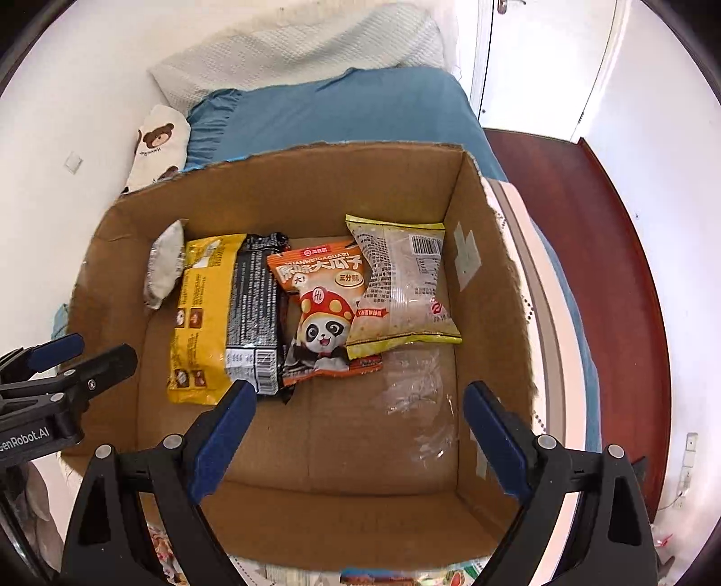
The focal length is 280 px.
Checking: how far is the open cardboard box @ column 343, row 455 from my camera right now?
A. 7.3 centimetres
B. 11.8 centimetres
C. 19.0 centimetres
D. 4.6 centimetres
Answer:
C. 19.0 centimetres
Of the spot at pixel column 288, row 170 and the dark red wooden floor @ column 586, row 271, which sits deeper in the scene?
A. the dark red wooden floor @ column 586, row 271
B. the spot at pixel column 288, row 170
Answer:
A. the dark red wooden floor @ column 586, row 271
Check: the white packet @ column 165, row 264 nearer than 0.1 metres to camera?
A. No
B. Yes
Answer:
A. No
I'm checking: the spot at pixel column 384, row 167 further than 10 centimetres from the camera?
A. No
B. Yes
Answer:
B. Yes
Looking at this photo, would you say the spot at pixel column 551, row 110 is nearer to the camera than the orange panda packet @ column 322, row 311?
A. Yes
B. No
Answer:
B. No
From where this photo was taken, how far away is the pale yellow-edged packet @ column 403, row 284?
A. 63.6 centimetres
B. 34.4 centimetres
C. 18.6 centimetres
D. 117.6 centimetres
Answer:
C. 18.6 centimetres
